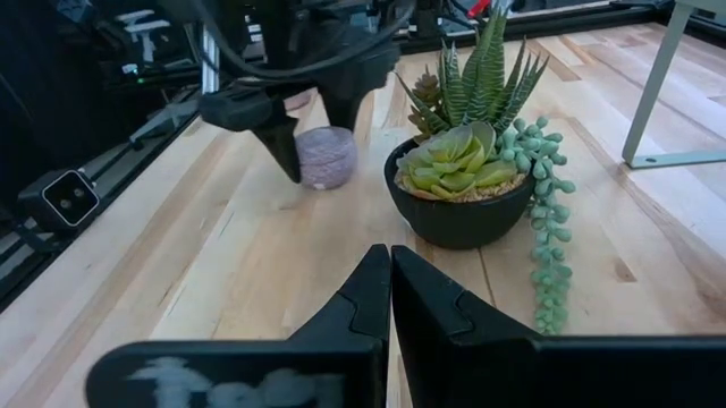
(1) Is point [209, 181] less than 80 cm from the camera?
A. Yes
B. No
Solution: A. Yes
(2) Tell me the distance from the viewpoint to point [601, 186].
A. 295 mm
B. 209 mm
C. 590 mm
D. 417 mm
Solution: A. 295 mm
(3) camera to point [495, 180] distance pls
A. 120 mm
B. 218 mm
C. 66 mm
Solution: B. 218 mm
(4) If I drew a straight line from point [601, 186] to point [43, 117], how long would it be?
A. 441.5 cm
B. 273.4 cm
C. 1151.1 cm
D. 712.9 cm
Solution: B. 273.4 cm
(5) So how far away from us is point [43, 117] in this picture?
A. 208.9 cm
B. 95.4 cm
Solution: A. 208.9 cm
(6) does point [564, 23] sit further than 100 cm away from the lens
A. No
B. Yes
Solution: A. No
